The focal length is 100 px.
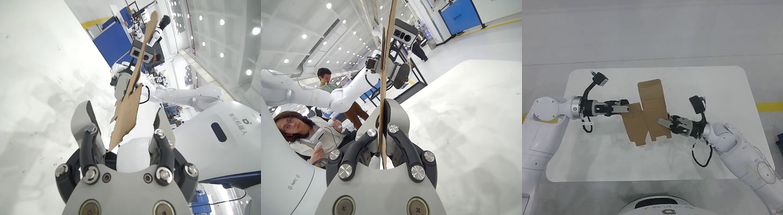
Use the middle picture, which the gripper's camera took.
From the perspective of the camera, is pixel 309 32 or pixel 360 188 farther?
pixel 309 32

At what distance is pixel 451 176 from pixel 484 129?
0.438 feet

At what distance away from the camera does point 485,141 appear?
0.20 metres

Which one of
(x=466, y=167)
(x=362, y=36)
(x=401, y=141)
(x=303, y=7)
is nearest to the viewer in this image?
(x=401, y=141)

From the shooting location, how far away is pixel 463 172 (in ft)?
0.61

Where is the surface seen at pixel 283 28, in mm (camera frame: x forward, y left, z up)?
(2450, 2891, 2168)

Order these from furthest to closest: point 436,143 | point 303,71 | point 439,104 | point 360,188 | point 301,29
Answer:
1. point 303,71
2. point 301,29
3. point 439,104
4. point 436,143
5. point 360,188

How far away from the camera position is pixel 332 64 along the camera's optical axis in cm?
538.2

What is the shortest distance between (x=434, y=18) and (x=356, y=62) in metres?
4.17

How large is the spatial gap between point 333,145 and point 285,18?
375.8cm

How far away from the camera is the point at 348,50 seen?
537.4 centimetres

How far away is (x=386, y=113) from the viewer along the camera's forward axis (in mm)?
114

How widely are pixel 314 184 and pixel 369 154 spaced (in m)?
0.32

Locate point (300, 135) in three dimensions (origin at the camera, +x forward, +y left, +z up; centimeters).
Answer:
(76.8, 68.4, -25.0)

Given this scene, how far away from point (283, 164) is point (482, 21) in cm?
406.6

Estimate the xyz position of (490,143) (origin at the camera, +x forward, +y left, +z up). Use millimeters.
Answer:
(189, -225, -83)

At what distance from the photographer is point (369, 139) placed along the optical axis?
7.9cm

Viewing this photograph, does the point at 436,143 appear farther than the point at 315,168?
No

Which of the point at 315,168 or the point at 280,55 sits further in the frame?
the point at 280,55

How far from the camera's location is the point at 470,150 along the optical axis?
0.20m

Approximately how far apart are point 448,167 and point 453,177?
0.02 m

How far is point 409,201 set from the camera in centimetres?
4.6

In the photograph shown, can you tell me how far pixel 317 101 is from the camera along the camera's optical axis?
1.491 feet
